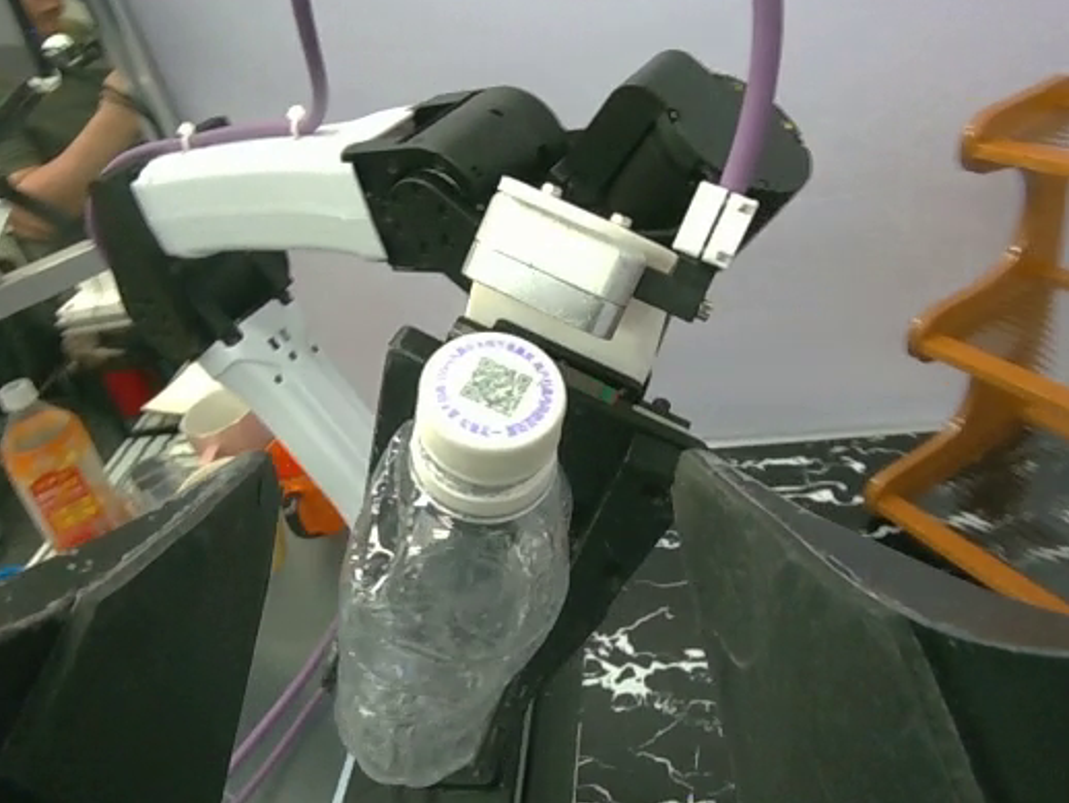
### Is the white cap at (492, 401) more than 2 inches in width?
nope

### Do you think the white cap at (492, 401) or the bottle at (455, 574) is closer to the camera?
the white cap

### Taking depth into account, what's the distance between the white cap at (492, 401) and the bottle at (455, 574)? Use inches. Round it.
My estimate is 2 inches.

